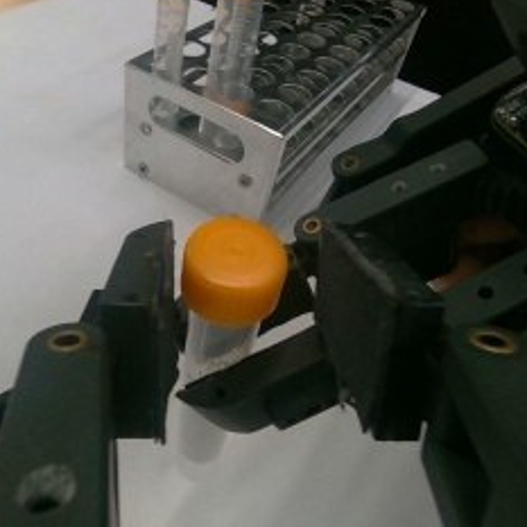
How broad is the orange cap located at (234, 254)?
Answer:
about 20 mm
